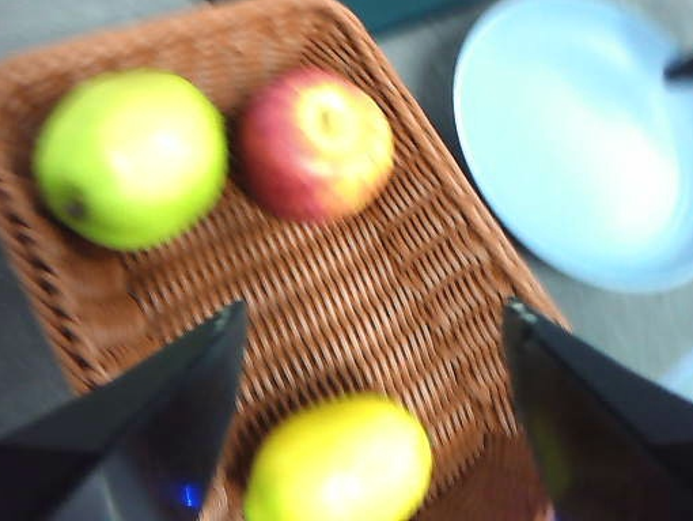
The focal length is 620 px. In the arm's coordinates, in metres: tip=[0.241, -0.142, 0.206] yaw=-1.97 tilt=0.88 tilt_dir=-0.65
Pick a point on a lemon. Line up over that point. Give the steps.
Lemon: pixel (339, 460)
Where the gripper would land: (277, 435)
Offset right in the image ≈ 0.023 m
Offset up in the image ≈ -0.010 m
Image right, in the arm's axes = (cos(yaw), sin(yaw)) = (cos(-1.97), sin(-1.97)) = (-0.389, -0.921)
Image up, in the arm's axes = (-sin(yaw), cos(yaw)) = (0.921, -0.389)
Move = offset right × image right + offset up × image up = 0.023 × (-0.389, -0.921) + (-0.010) × (0.921, -0.389) = (-0.018, -0.017) m
Target = tip + move = (0.241, -0.142) + (-0.018, -0.017) = (0.223, -0.159) m
Distance to move = √((-0.018)² + (-0.017)²) = 0.025 m
Already lined up (within 0.02 m)? 0.025 ≥ 0.02, so no
